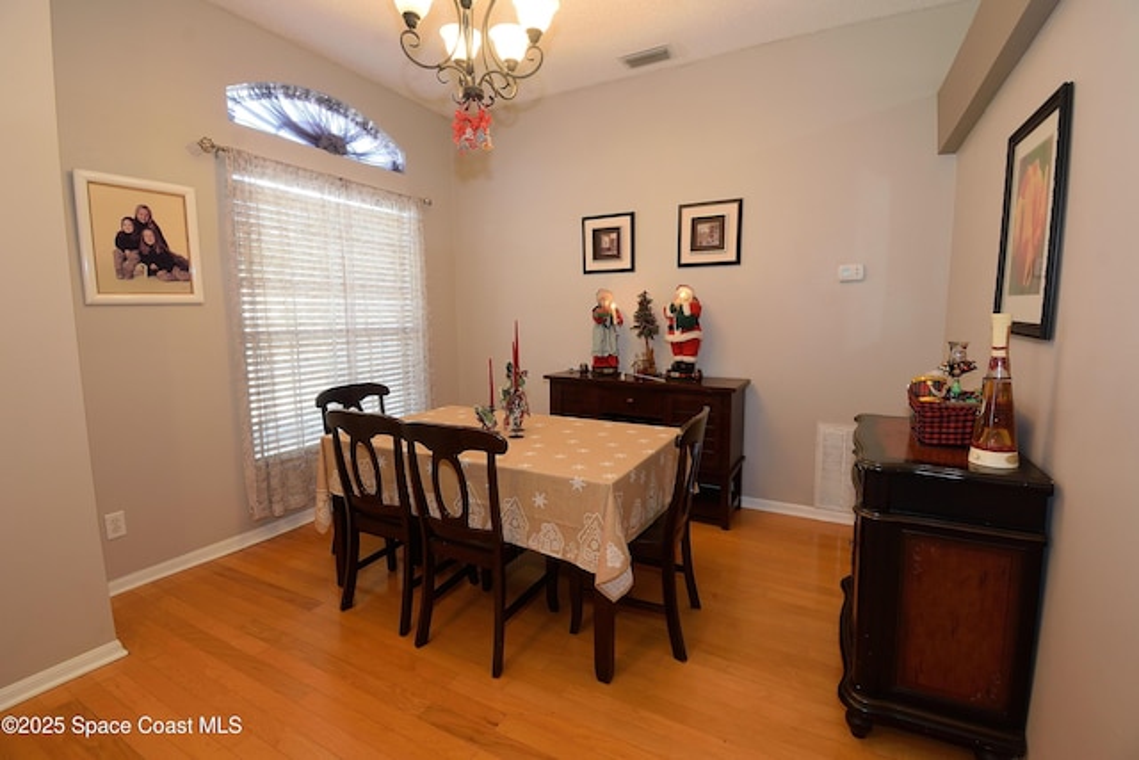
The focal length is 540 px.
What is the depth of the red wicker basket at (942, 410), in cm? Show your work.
Endpoints: (908, 406), (979, 406)
Actual span: about 22.4 cm
Apparent span = 979 - 908 = 71 px
Depth = focal length * actual span / apparent span = 540 * 22.4 / 71 = 170.4 cm
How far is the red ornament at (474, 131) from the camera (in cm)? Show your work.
Endpoints: (470, 108), (470, 150)
Actual span: about 16.0 cm
Apparent span = 150 - 108 = 42 px
Depth = focal length * actual span / apparent span = 540 * 16.0 / 42 = 205.7 cm
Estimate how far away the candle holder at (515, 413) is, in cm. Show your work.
Endpoints: (515, 389), (515, 438)
Actual span: about 22.2 cm
Apparent span = 438 - 389 = 49 px
Depth = focal length * actual span / apparent span = 540 * 22.2 / 49 = 244.7 cm
